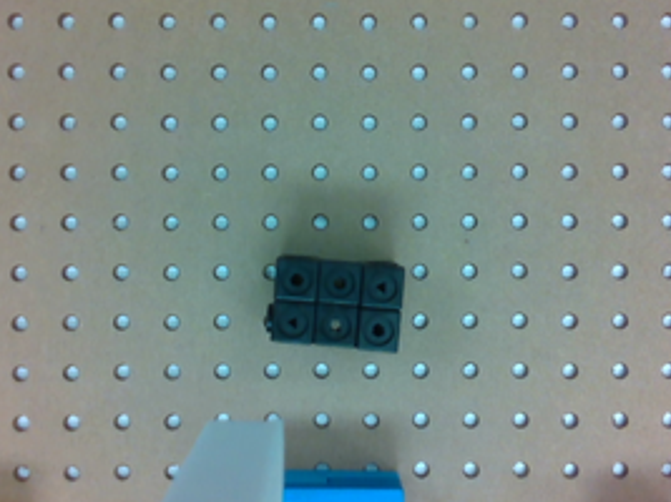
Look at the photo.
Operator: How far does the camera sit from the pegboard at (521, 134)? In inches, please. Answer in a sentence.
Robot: From the viewpoint of this photo, the pegboard at (521, 134) is 15.5 in away.
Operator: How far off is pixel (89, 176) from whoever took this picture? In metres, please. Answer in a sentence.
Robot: The estimated depth of pixel (89, 176) from the camera is 0.387 m.
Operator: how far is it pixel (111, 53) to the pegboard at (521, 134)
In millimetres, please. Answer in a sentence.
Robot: Pixel (111, 53) and the pegboard at (521, 134) sit about 210 mm from each other.
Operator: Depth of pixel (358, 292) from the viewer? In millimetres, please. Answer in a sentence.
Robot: Pixel (358, 292) is at a depth of 353 mm.
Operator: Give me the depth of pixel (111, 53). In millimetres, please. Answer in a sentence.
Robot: The z-distance from the camera to pixel (111, 53) is 386 mm.
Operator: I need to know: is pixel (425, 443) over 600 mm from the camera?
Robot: no
